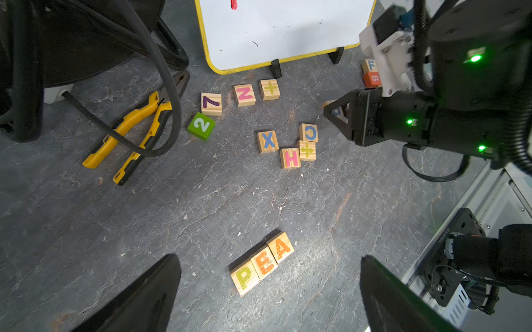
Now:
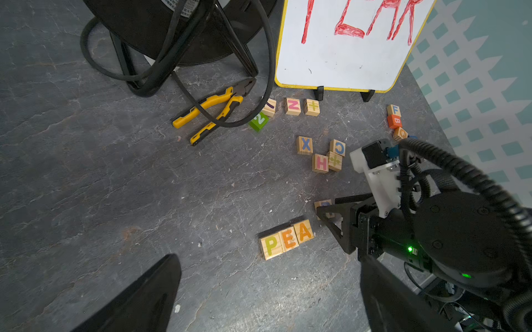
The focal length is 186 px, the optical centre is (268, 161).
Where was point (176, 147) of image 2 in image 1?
[99, 192]
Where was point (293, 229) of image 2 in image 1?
[268, 249]
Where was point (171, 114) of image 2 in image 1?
[82, 150]
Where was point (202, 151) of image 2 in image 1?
[136, 188]
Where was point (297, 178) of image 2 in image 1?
[265, 183]
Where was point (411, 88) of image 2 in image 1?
hidden
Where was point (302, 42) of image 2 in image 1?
[233, 7]
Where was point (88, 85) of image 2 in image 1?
out of view
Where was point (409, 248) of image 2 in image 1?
moved
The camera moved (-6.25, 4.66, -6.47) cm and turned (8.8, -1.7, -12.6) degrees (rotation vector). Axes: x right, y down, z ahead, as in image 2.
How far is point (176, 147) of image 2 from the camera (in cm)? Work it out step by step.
In image 1: (99, 192)
Lens distortion: small
With the camera's turn undone = (99, 192) rotated by (-8.8, 1.7, 12.6) degrees = (99, 183)
Disparity in x = 99 - 176 = -77 px
Pixels from centre = 99 - 268 = -169 px
Depth = (focal length × move right - pixels from centre × move ahead) / disparity = (186 × (-6.25) - (-169) × (-6.47)) / (-77) = (-1162.5 - 1093.43) / (-77) = -2255.93 / (-77) = 29.3 cm
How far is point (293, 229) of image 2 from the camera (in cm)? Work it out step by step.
In image 1: (268, 249)
Lens distortion: small
With the camera's turn undone = (268, 249) rotated by (-8.8, 1.7, 12.6) degrees = (249, 285)
Disparity in y = 285 - 229 = 56 px
Pixels from centre = 285 - 161 = 124 px
Depth = (focal length × move down - pixels from centre × move ahead) / disparity = (186 × 4.66 - 124 × (-6.47)) / 56 = (866.76 - (-802.28)) / 56 = 1669.04 / 56 = 29.8 cm
